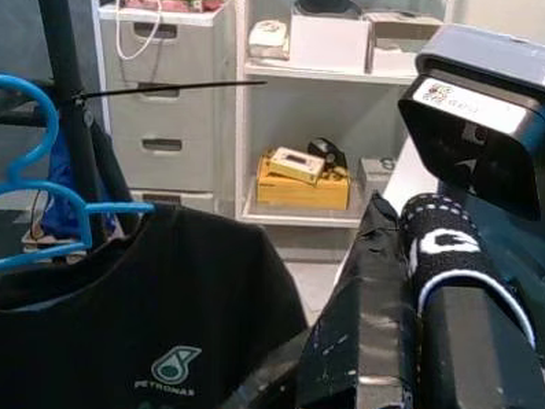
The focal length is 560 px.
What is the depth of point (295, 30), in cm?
128.3
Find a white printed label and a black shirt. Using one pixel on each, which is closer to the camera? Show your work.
White printed label: pixel (503, 117), depth: about 13.8 cm
Black shirt: pixel (121, 386), depth: about 37.8 cm
Compare the depths: 13.8 < 37.8
Closer to the camera: white printed label
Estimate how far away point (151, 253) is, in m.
0.375
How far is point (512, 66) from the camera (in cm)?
14.3
